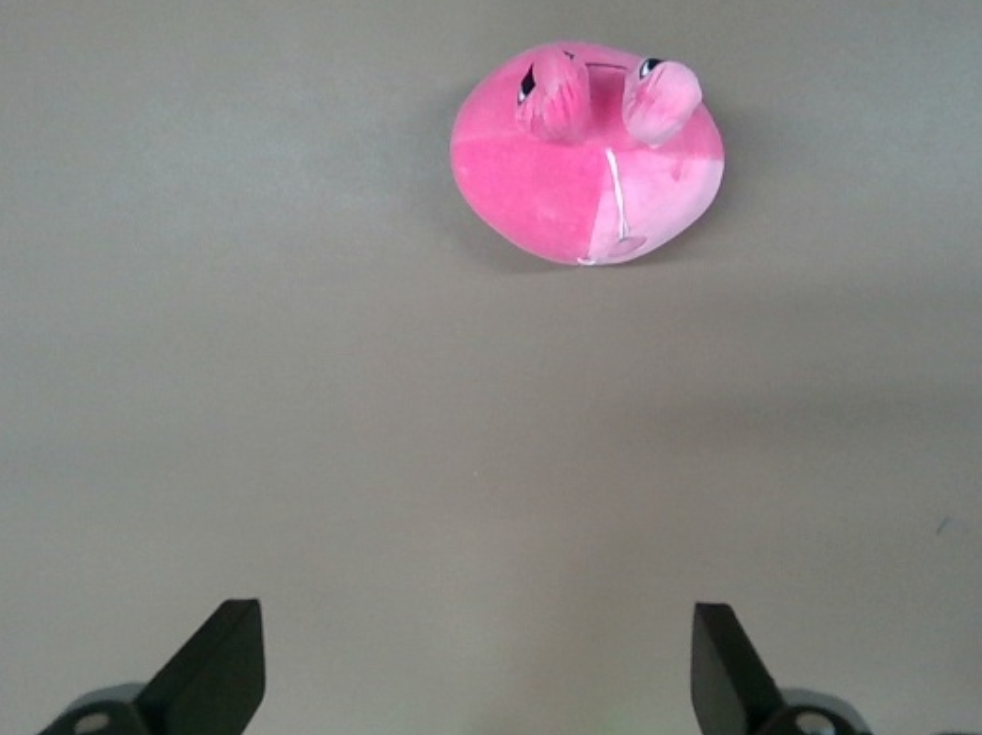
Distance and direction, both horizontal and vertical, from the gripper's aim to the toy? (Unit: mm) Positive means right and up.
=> [49, 175]
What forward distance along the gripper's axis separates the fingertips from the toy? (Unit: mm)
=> 303
